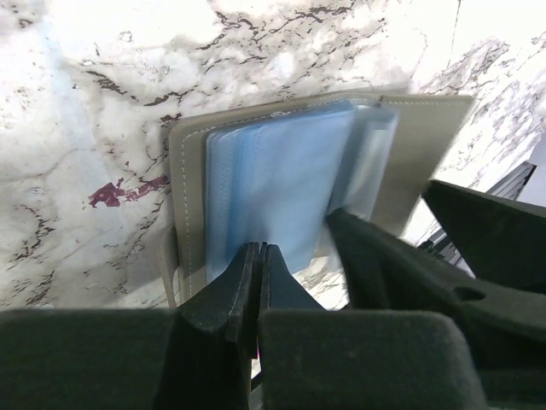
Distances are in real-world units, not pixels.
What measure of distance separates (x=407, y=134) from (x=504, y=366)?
111 millimetres

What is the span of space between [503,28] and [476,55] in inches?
1.23

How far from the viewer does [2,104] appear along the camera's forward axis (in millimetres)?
76

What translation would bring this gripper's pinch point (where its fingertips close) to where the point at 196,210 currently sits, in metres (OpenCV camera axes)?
(-0.023, -0.018, -0.023)

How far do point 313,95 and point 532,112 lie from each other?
39.3 centimetres

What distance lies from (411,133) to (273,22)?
9.5 centimetres

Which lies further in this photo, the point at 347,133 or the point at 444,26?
the point at 444,26

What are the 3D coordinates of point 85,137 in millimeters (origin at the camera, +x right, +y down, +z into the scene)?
(-53, -20, 92)

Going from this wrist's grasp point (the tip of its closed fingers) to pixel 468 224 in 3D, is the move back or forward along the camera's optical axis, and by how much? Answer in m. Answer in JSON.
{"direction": "forward", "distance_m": 0.050}

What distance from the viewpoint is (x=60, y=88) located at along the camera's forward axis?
8.2cm

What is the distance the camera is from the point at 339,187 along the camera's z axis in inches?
6.41

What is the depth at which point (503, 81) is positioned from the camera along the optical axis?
0.909 ft

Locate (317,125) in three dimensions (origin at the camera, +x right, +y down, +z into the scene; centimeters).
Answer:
(1.6, -3.3, 13.0)

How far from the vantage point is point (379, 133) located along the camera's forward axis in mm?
147

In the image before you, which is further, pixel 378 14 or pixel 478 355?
pixel 378 14

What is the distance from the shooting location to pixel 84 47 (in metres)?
0.081

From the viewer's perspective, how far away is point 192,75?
0.102 meters

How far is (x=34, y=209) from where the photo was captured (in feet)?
0.304

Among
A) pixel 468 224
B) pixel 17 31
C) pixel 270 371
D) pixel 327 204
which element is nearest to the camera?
pixel 270 371

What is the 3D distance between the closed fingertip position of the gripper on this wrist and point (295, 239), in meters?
0.025

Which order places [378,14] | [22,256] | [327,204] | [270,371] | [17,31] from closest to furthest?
1. [270,371]
2. [17,31]
3. [22,256]
4. [378,14]
5. [327,204]

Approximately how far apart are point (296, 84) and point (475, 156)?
0.286 metres

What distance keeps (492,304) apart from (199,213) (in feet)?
0.337

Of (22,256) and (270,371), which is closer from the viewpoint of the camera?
(270,371)

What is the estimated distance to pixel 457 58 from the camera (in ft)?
0.671

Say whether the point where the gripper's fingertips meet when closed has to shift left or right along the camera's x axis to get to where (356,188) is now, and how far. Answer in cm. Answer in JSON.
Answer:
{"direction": "right", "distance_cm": 4.6}

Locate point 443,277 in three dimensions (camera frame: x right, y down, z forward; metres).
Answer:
(0.060, 0.024, 0.119)
